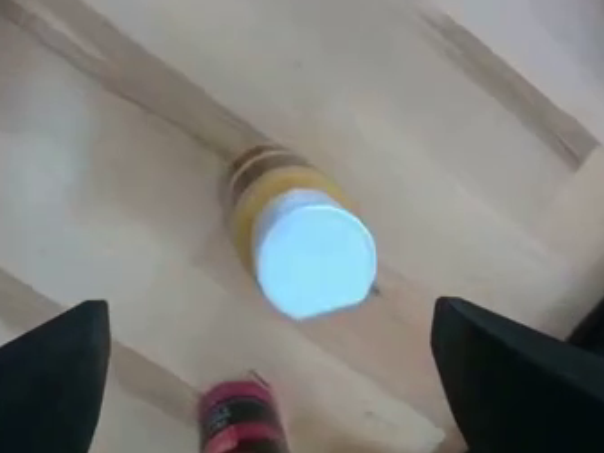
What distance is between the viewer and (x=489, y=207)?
244 millimetres

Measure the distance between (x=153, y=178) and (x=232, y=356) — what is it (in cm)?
8.1

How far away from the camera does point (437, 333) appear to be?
11.1cm

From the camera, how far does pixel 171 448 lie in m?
0.247

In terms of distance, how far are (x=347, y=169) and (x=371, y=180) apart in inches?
0.41

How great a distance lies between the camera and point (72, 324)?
9.0cm

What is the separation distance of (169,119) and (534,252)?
0.514ft

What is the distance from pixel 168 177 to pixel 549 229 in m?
0.155

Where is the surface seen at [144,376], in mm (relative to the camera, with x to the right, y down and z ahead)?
(-65, 62, 237)

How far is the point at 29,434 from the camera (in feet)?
0.228

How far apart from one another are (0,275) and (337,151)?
0.139m

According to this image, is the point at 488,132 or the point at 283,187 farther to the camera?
the point at 488,132

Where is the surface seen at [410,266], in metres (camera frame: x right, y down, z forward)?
(0.043, 0.016, 0.245)

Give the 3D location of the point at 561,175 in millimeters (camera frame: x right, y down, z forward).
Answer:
(102, -20, 245)

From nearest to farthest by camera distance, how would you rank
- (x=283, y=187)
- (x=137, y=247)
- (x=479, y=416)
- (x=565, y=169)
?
(x=479, y=416) < (x=283, y=187) < (x=137, y=247) < (x=565, y=169)

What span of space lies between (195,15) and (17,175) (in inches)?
3.48

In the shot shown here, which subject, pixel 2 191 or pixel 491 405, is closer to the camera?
pixel 491 405

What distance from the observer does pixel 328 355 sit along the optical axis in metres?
0.248

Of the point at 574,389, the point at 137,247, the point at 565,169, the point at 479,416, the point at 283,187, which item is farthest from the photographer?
the point at 565,169

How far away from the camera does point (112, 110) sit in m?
0.209

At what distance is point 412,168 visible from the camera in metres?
0.234

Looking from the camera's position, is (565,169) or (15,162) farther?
(565,169)

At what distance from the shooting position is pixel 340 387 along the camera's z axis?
0.830ft
